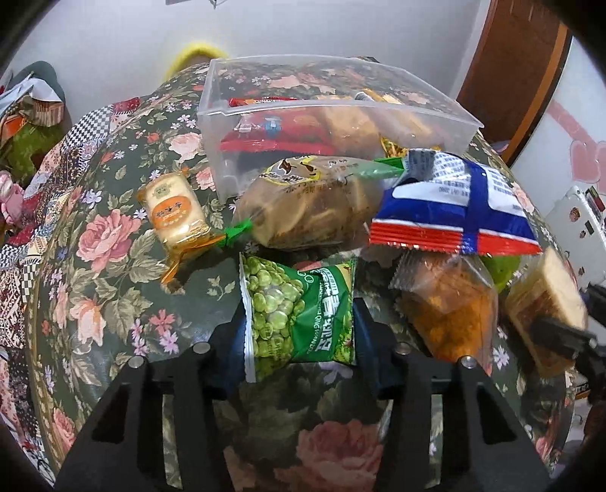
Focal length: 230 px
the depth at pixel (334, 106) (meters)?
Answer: 0.123 m
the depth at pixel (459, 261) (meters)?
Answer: 0.085 m
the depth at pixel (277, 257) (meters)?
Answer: 0.138 m
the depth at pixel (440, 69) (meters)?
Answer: 1.288 m
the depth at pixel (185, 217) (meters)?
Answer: 0.133 m
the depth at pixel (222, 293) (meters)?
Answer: 0.130 m
